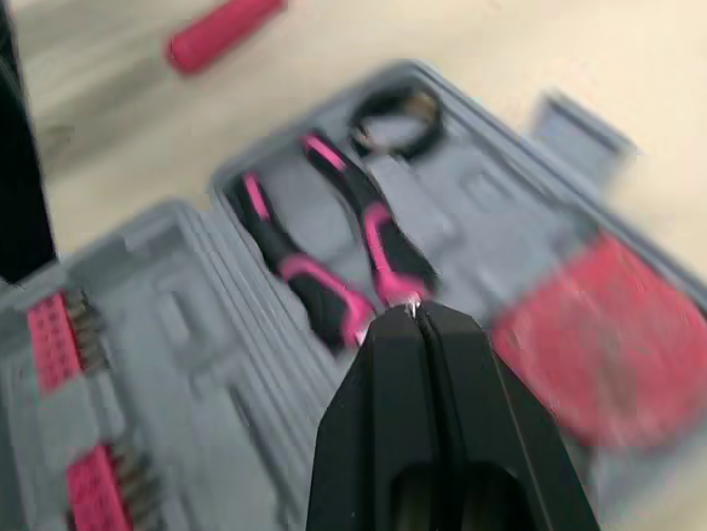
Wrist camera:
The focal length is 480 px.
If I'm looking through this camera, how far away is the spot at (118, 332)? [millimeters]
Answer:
It's roughly 207mm from the lens.
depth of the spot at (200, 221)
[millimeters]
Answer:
I'd estimate 218mm.
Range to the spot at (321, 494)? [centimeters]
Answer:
The camera is 5.8cm from the spot at (321, 494).
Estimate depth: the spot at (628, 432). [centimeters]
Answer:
Maybe 12.8cm.
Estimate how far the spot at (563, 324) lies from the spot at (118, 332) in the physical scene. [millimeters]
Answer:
180mm or so.
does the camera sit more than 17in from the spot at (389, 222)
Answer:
Nope
